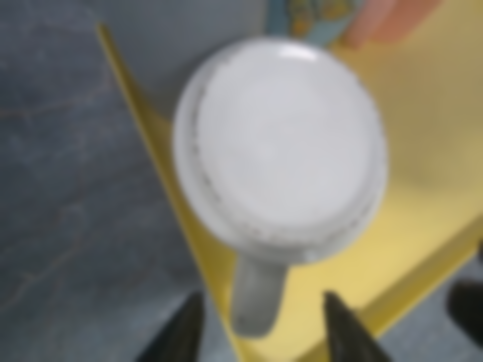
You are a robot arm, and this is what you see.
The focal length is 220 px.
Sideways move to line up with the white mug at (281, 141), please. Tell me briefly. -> For the white mug at (281, 141): 0.7cm right.
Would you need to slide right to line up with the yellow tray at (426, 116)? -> yes
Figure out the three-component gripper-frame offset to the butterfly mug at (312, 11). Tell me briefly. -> Should be 2.8cm right, 11.1cm up and 8.3cm forward.
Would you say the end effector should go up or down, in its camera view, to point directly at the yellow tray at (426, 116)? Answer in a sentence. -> Go up.
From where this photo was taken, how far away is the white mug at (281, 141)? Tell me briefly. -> Maybe 7.4cm.
